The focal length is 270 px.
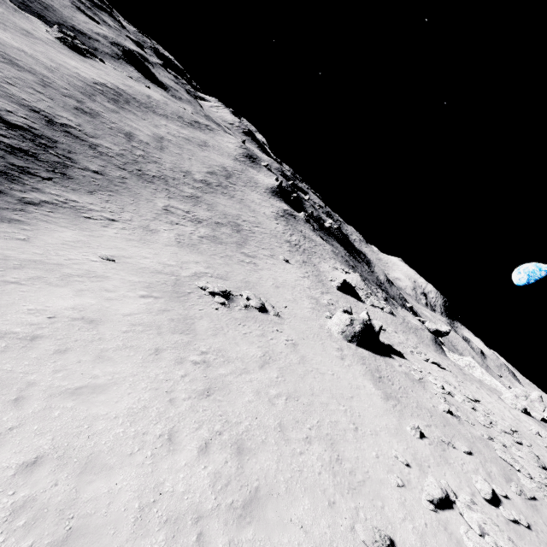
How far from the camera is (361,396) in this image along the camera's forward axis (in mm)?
15586

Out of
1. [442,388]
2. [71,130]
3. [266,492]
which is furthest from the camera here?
[71,130]

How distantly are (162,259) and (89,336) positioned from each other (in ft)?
39.6

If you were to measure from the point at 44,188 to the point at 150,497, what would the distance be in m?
24.0

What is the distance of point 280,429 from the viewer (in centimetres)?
1055

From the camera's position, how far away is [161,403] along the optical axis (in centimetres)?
945

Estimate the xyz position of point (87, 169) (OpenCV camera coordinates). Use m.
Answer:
(-19.84, -11.08, 29.19)

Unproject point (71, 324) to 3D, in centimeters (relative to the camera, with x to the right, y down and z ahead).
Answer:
(-825, 208, 1116)

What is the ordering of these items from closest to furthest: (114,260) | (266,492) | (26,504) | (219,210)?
(26,504) → (266,492) → (114,260) → (219,210)

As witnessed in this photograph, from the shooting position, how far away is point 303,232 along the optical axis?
76000 mm

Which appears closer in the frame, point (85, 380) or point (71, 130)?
point (85, 380)

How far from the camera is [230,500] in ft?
24.2

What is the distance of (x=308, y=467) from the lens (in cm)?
946

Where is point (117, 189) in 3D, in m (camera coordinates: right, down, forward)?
(-17.46, -9.42, 30.61)

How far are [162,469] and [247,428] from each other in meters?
3.24

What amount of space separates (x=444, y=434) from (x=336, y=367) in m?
6.62

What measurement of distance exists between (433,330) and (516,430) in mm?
33118

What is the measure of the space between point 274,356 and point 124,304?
854cm

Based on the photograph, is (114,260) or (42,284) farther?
(114,260)

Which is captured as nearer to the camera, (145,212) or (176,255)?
(176,255)

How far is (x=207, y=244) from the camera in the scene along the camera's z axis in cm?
3284

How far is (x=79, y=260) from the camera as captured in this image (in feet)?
52.9

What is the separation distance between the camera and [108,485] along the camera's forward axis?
21.7ft
